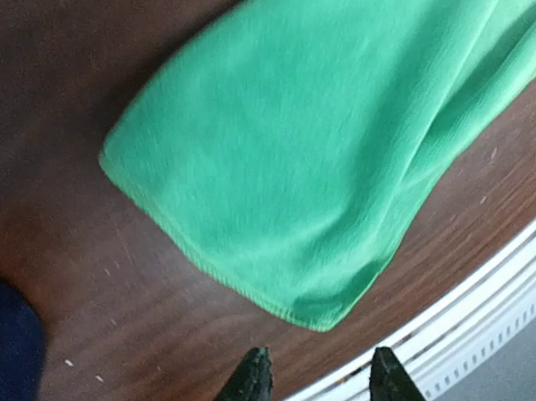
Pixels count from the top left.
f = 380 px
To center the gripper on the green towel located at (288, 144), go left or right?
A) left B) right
A)
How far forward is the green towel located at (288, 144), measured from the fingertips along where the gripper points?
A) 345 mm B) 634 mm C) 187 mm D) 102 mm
D)
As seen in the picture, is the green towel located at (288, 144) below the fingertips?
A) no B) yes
A)
